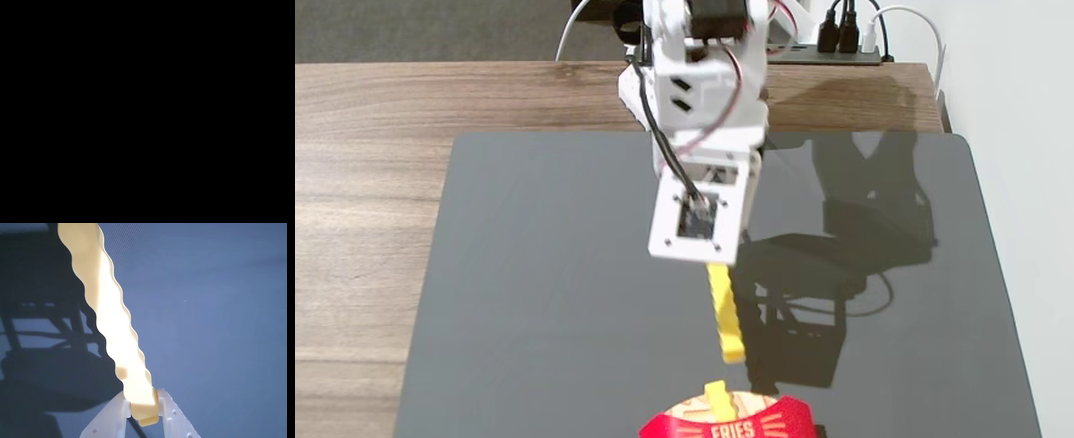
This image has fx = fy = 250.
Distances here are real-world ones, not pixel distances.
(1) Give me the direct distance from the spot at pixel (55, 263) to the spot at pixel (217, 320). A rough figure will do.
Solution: About 4 in apart.
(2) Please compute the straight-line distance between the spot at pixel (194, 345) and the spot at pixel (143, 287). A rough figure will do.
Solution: Estimated: 2 in.
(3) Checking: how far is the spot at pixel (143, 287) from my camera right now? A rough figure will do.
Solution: Its depth is about 6 in.
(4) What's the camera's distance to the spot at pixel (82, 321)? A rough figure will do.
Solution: 6 in.
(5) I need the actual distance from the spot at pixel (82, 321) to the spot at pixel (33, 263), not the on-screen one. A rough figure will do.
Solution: About 2 in.
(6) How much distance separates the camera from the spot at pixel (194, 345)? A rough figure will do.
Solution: It's about 6 in away.
